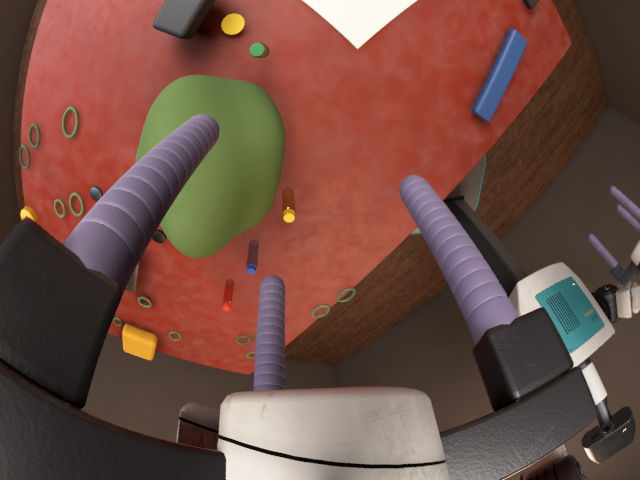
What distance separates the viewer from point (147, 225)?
0.049 metres

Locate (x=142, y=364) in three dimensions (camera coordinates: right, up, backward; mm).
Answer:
(-1499, -1052, -1637)

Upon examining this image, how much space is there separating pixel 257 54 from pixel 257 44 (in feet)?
0.045

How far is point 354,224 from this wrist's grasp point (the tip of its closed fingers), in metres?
0.438

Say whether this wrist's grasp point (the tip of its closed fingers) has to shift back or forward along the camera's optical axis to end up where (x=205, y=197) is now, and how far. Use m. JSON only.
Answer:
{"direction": "forward", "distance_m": 0.109}

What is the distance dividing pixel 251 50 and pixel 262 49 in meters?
0.014

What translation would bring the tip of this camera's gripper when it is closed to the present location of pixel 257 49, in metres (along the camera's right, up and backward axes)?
(-0.065, 0.217, -0.114)

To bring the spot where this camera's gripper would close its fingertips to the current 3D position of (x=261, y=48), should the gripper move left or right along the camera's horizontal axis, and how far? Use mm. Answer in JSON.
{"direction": "left", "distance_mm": 60}

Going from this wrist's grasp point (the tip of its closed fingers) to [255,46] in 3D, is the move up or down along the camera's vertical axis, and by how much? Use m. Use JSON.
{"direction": "up", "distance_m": 0.220}

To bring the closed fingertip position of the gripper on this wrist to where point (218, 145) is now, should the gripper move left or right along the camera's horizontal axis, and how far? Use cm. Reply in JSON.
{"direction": "left", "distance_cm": 9.2}

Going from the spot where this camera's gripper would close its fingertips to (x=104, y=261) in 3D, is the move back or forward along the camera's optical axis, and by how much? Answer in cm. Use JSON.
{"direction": "back", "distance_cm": 10.5}

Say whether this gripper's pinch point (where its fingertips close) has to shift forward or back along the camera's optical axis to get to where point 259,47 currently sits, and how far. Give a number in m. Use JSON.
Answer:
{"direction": "forward", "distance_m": 0.112}

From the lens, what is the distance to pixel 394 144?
17.83 inches

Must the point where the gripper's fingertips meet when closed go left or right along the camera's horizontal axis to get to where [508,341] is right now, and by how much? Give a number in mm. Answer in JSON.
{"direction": "right", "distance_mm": 65}

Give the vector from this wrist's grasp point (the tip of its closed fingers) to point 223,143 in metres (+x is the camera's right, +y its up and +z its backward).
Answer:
(-0.088, 0.081, -0.103)

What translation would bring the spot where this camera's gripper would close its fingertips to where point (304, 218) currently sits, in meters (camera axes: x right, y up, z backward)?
(-0.020, 0.026, -0.401)

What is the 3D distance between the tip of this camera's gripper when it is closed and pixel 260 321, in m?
0.071

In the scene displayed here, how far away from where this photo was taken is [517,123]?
45.75 inches

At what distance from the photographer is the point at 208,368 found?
201.8 cm

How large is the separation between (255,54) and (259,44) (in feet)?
0.047
